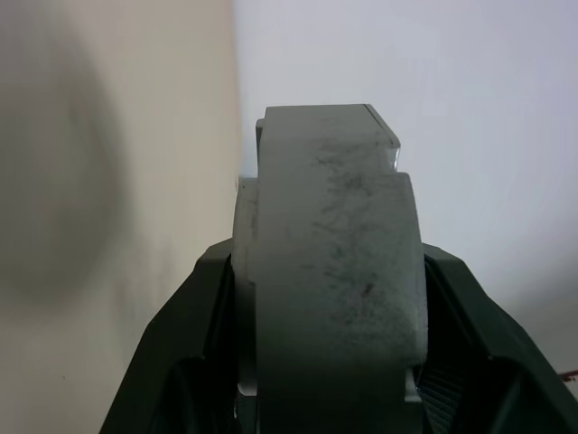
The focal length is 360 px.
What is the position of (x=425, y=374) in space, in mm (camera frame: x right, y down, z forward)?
(26, 30, 68)

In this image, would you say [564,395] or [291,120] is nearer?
[564,395]

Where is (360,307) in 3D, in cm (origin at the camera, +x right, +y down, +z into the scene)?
(1.2, 1.5, 6.0)

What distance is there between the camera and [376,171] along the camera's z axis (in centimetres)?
7.3

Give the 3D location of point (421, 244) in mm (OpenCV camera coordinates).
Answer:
(25, 5, 67)

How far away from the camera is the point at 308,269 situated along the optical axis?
0.063 m

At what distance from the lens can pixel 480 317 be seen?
6.0 centimetres

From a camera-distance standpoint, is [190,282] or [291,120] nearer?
[190,282]

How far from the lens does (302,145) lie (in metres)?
0.079

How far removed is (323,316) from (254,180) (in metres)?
0.035

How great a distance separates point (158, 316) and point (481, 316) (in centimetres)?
5.7

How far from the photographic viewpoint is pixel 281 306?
0.061 m

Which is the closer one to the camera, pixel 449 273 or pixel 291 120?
pixel 449 273

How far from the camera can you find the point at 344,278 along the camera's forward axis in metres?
0.062

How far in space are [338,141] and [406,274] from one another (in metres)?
0.033

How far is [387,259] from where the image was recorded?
0.064m

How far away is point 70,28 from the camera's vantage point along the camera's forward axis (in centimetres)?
13.5

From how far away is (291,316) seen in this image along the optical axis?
0.060 meters

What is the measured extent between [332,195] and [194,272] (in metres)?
0.032
